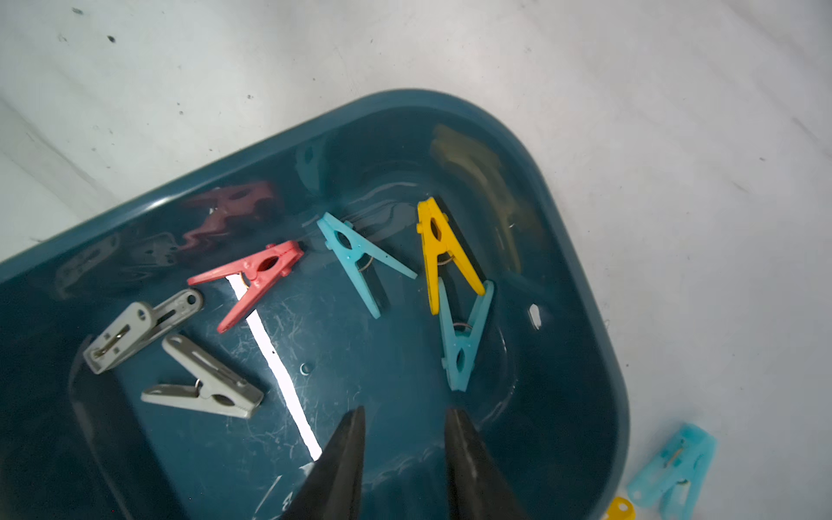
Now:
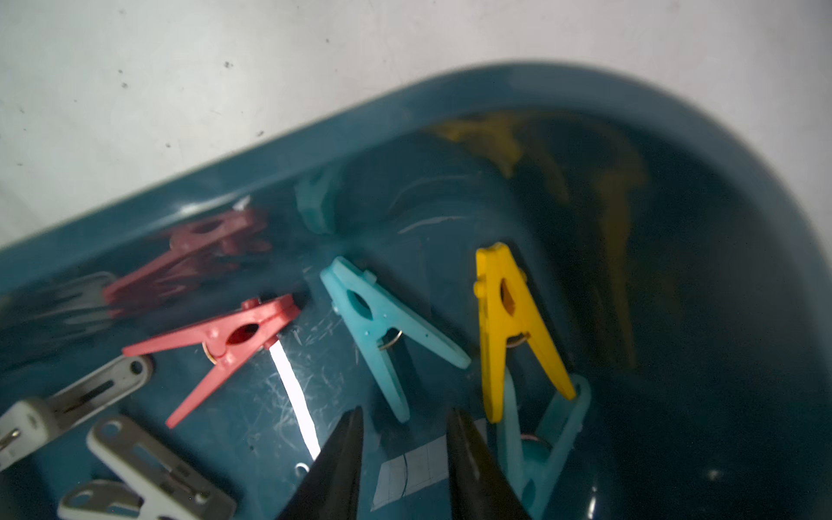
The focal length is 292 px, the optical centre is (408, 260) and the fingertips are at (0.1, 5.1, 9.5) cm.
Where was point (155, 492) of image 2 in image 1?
[211, 378]
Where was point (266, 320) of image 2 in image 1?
[283, 253]
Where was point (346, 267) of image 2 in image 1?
[333, 216]
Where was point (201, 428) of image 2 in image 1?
[237, 340]
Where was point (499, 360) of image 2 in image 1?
[434, 270]
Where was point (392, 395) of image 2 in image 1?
[368, 300]
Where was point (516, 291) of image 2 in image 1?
[441, 225]
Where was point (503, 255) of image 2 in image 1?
[431, 203]
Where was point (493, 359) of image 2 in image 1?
[430, 270]
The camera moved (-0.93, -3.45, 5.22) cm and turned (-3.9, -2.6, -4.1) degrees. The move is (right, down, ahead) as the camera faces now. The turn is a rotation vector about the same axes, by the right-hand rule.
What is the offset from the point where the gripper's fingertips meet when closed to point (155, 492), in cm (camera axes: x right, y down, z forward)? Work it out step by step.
Same point in image 1: (211, 378)
Lens distortion: small
Without the rotation = (211, 378) rotated by (3.9, 2.6, 4.1) degrees = (227, 339)
Disparity in y = 339 - 492 = -153 px
Pixels from centre = 339 - 260 = 79 px
Depth = (focal length * move down - pixels from centre * move ahead) / disparity = (292 * (-3.45) - 79 * 5.22) / (-153) = (-1007.4 - 412.38) / (-153) = -1419.78 / (-153) = 9.3 cm
Right of the camera: about -8.1 cm
Down from the camera: about 6.9 cm
Offset = (right, down, depth) - fingertips = (-8.1, 6.9, 9.3) - (0.1, 5.1, 9.5) = (-8.2, 1.8, -0.2) cm
Between the fingers? no
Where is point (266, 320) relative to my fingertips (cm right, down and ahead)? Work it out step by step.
Same point in image 1: (283, 253)
Lens distortion: small
Without the rotation = (283, 253) rotated by (3.9, 2.6, 4.1) degrees = (299, 225)
Disparity in y = 225 - 320 = -95 px
Pixels from centre = 225 - 260 = -35 px
Depth = (focal length * move down - pixels from centre * move ahead) / disparity = (292 * (-3.45) - (-35) * 5.22) / (-95) = (-1007.4 - (-182.7)) / (-95) = -824.7 / (-95) = 8.7 cm
Right of the camera = (x - centre x) * depth / focal length = (266 - 408) * 8.7 / 292 = -4.2 cm
Down from the camera = (y - centre y) * depth / focal length = (320 - 260) * 8.7 / 292 = 1.8 cm
Offset = (right, down, depth) - fingertips = (-4.2, 1.8, 8.7) - (0.1, 5.1, 9.5) = (-4.3, -3.3, -0.8) cm
Between the fingers? no
